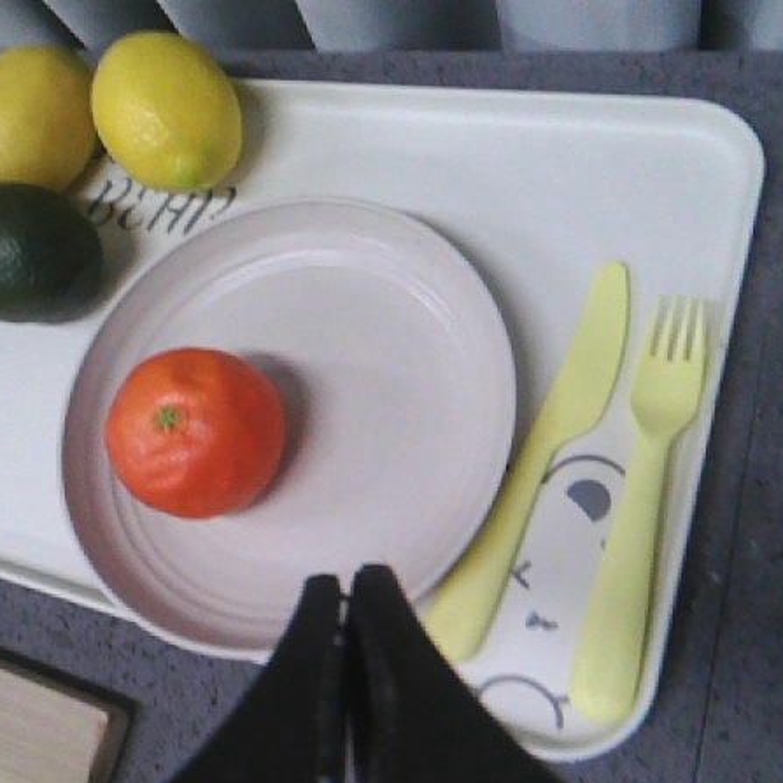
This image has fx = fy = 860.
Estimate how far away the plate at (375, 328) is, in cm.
35.8
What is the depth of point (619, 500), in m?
0.317
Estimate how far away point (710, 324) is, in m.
0.327
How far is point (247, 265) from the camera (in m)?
0.408
